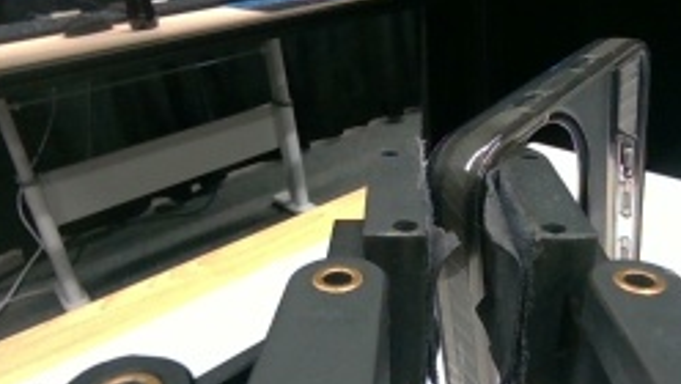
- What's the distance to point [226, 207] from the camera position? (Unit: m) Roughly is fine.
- 2.22 m
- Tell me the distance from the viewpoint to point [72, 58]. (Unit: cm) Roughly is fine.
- 109 cm
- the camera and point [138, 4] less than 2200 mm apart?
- Yes
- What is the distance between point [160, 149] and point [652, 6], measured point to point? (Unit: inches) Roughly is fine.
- 53 in
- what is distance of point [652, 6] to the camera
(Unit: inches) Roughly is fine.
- 46 in
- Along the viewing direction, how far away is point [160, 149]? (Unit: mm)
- 1806 mm
